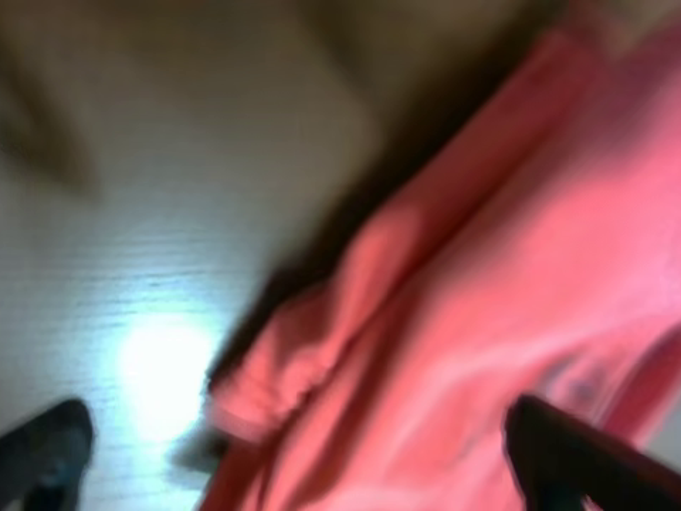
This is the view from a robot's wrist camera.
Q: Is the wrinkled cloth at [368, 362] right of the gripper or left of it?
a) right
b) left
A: a
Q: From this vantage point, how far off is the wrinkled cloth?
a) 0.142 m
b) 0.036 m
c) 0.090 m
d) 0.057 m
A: a
